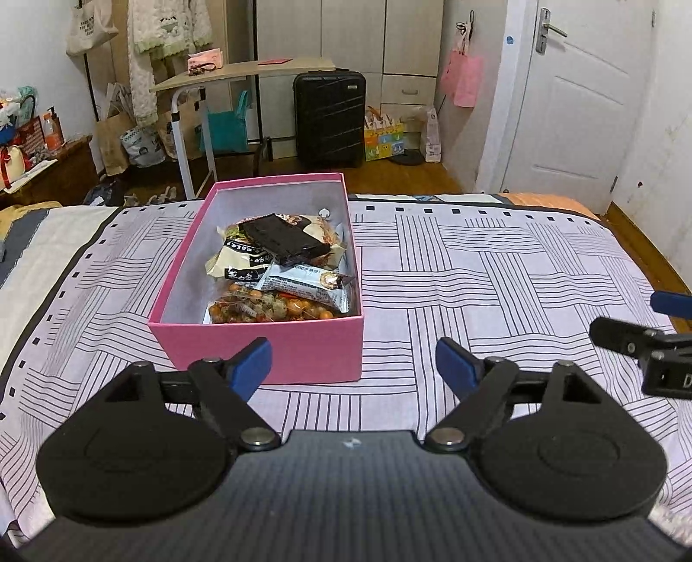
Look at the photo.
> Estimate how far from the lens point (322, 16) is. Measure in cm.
127.4 cm
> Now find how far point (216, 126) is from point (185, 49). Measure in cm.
42.6 cm
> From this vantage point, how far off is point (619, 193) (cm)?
141.1 cm
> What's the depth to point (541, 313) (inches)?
15.6 in
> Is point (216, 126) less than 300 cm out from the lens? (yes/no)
yes
